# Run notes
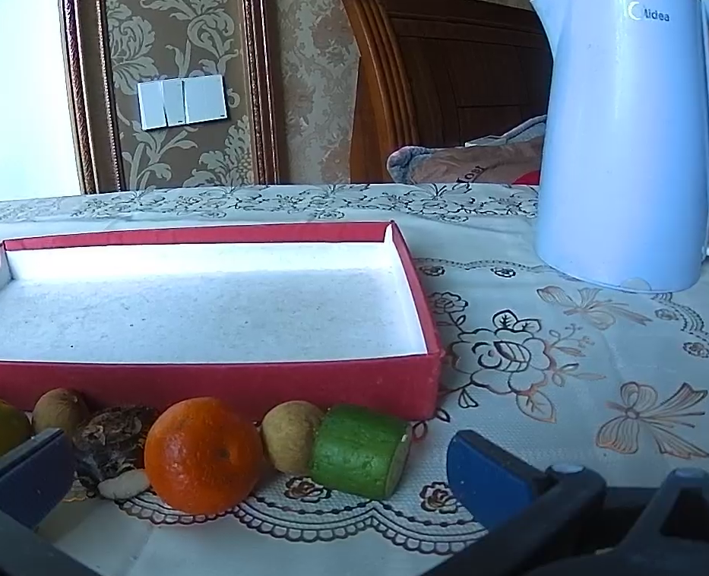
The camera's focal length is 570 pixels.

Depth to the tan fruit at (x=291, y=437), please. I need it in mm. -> approximately 202 millimeters
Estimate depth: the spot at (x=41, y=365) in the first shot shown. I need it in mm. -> approximately 223 millimeters
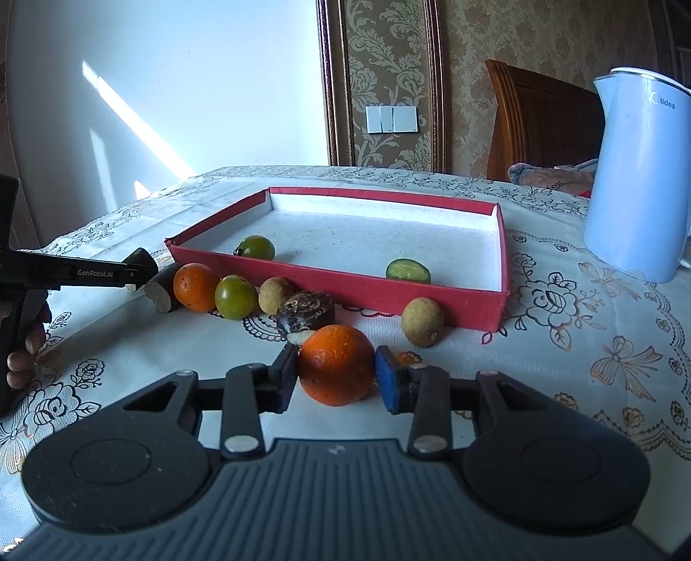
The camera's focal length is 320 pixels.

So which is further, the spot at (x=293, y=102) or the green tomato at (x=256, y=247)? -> the spot at (x=293, y=102)
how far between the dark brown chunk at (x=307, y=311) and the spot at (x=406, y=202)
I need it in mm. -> approximately 223 millimeters
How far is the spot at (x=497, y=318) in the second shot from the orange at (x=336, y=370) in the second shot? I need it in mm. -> approximately 128 millimeters
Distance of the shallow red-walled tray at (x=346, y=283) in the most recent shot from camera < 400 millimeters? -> yes
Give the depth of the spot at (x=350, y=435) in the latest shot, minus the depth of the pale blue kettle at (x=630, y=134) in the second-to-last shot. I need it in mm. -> -209 millimeters
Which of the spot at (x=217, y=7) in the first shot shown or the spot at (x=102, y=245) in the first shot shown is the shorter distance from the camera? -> the spot at (x=102, y=245) in the first shot shown
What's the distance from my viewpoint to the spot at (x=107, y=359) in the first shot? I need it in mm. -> approximately 290 millimeters
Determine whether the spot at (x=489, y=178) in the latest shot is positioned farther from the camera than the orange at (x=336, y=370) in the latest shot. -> yes
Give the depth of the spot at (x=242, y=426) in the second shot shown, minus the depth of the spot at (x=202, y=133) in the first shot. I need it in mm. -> -967 millimeters
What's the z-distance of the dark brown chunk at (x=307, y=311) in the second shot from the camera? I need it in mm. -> approximately 209 millimeters
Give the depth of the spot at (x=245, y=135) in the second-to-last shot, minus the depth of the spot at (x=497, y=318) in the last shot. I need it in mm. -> 893 millimeters
